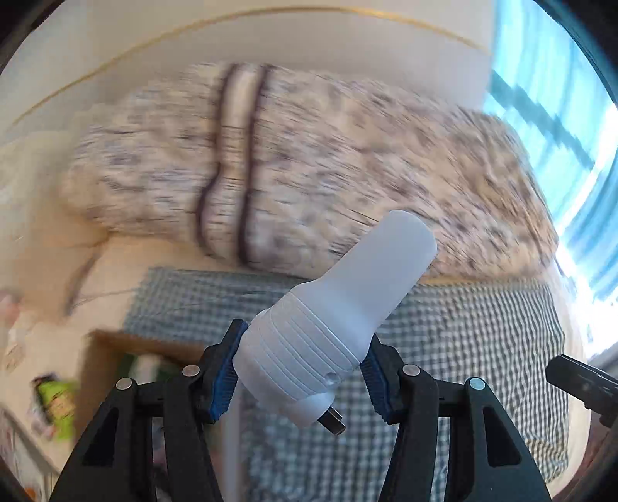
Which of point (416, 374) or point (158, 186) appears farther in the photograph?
point (158, 186)

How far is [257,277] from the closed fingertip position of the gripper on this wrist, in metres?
0.349

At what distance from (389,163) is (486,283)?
1.192ft

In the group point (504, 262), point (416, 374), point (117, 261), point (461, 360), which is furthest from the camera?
point (117, 261)

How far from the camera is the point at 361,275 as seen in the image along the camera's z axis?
3.71 inches

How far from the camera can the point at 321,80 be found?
20.27 inches

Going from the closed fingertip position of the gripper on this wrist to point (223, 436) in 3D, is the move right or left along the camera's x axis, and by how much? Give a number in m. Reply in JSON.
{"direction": "left", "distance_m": 0.088}

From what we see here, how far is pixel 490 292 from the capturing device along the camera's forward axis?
41.3 centimetres

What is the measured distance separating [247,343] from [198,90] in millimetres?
679

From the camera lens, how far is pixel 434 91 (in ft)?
2.361

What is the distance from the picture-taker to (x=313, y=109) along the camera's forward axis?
0.518 meters

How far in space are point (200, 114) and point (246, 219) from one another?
35.6 cm

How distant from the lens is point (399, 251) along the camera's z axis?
3.88 inches

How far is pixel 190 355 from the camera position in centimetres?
24.4

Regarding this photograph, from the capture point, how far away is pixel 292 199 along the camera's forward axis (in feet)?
1.604

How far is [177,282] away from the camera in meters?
0.457

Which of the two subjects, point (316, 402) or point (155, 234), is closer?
point (316, 402)

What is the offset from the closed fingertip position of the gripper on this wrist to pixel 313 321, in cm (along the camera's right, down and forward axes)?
(0.5, -1.4, -4.8)

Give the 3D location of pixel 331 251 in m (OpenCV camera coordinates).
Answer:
(0.057, -0.024, 0.425)

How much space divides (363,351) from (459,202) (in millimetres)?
532

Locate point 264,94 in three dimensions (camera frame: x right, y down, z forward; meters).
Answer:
(-0.093, -0.444, 0.500)

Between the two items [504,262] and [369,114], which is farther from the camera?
[369,114]

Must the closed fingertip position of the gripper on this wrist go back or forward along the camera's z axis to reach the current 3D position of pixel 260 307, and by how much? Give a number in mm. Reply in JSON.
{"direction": "forward", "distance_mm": 301}

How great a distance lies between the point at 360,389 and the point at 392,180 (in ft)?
1.423

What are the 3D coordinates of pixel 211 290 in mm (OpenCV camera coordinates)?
(-178, 52, 453)

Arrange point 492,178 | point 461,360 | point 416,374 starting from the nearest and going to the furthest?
point 416,374
point 461,360
point 492,178
